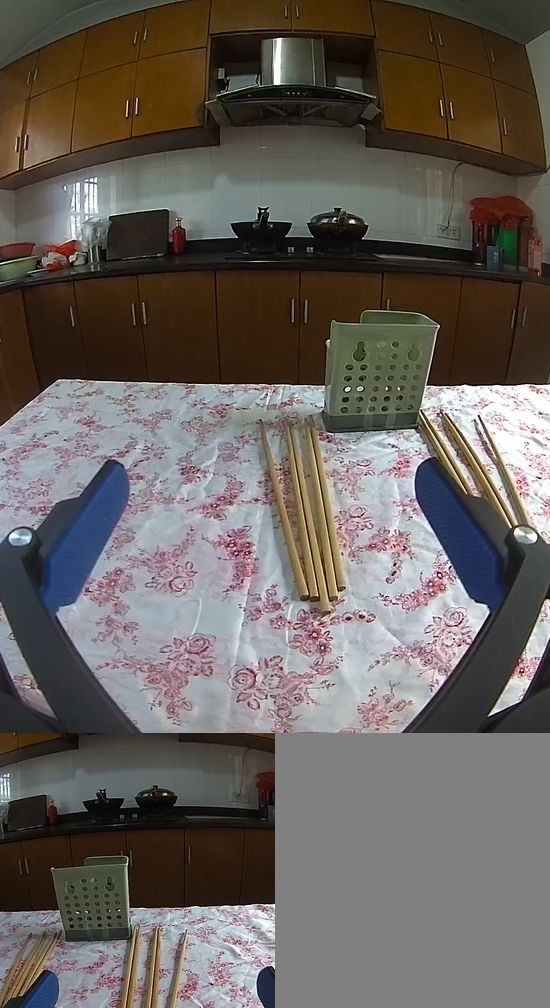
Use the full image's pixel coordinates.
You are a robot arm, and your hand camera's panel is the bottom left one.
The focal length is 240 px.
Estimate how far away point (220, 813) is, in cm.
198.5
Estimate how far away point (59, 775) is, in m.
1.802
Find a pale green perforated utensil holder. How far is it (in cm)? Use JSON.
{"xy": [95, 904], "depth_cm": 40.7}
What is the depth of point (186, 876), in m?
1.608
